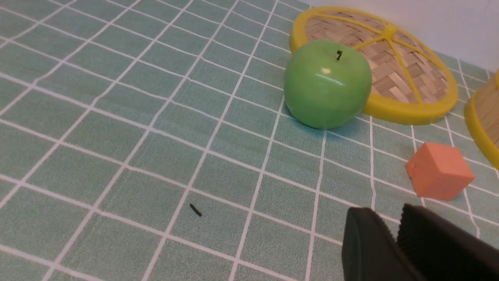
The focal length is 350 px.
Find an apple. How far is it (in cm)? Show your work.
Location: (327, 83)
Edges: (310, 127), (342, 44)
Span in pixels = √((342 − 310)² + (127 − 44)²) = 89 px
Real span ≈ 7.8 cm
Depth = focal length × real span / span in pixels = 350 × 7.8 / 89 = 30.7 cm
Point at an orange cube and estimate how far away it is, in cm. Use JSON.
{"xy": [438, 176], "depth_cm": 29.3}
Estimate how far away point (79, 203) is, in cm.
22.1
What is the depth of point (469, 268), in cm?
8.5
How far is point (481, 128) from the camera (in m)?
0.398
